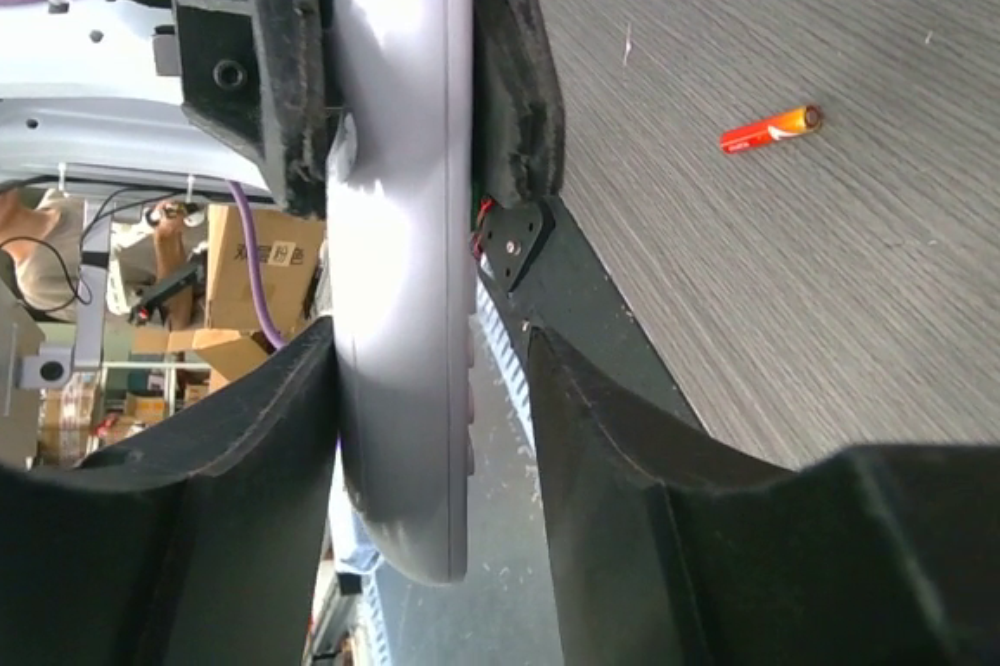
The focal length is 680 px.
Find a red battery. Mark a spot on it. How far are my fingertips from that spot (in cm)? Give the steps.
Where the fingertips would meet: pixel (436, 332), depth ≈ 14.9 cm
Red battery: pixel (798, 121), depth ≈ 25.8 cm
Ahead = object depth - fingertip depth = 25.8 - 14.9 = 10.9 cm
Right of the fingertips ≈ 13.7 cm
Down from the fingertips ≈ -6.7 cm
Distance = sqrt(ahead^2 + right^2 + down^2) = sqrt(10.9^2 + 13.7^2 + (-6.7)^2) = 18.7 cm
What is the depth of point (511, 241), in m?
0.461
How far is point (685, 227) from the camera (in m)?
0.323
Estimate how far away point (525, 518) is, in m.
0.430
